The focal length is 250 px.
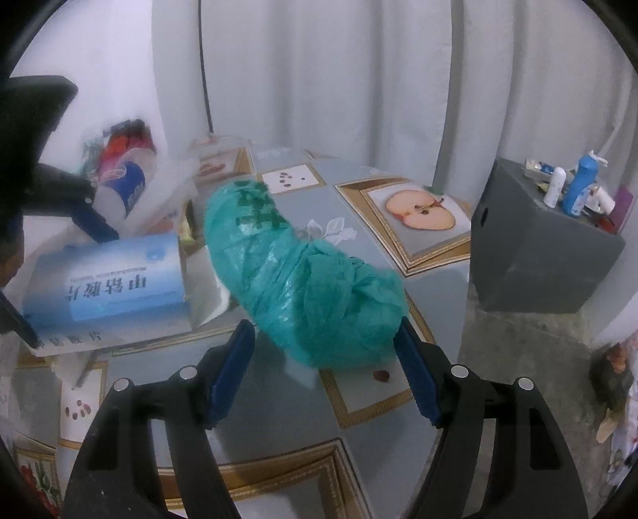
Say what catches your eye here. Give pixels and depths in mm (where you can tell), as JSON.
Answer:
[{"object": "crumpled plastic bag", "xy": [302, 279], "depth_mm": 111}, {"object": "bottle", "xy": [123, 187]}, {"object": "table", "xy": [398, 451], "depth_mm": 94}, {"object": "cabinet", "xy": [534, 255], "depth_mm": 494}, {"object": "medicine box", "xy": [107, 283]}]

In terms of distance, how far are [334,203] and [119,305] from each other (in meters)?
0.22

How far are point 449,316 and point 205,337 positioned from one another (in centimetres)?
16.7

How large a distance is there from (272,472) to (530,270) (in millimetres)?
773

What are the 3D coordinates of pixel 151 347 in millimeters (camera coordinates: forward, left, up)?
(142, 128, -61)

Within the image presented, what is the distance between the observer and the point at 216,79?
88.2 cm

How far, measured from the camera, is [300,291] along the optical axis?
11.0 cm

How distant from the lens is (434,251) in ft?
0.64

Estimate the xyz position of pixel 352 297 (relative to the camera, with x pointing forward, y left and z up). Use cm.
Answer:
(11.4, -1.3, -1.5)

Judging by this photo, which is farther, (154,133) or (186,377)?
(154,133)

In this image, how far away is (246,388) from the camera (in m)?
0.12

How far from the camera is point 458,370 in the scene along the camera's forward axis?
0.244 ft

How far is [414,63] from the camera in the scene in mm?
549

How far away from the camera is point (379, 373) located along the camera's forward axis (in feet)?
0.42

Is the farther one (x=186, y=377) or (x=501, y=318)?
(x=501, y=318)

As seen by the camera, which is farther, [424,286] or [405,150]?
[405,150]

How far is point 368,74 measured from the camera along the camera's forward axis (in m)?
0.69

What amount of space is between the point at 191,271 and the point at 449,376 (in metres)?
0.18
